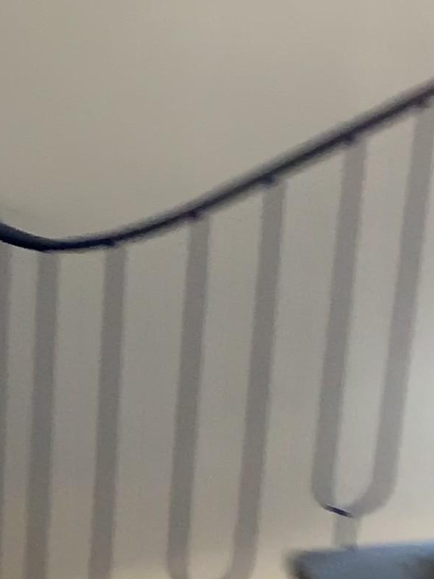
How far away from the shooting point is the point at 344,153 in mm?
2589

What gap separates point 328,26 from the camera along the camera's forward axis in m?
2.49

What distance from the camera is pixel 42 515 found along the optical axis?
277 cm

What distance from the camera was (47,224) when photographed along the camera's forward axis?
8.27 feet

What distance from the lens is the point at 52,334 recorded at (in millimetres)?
2617

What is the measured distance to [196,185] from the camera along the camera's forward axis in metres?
2.56

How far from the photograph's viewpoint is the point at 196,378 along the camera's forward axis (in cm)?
273

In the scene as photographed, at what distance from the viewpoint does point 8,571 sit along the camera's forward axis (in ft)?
9.20

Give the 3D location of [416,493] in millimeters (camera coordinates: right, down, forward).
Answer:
(474, 484, 2935)

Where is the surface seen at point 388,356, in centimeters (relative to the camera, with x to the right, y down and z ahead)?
(37, 14, 264)

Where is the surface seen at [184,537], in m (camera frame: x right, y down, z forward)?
(-0.08, 0.59, 2.87)

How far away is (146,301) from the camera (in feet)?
8.63
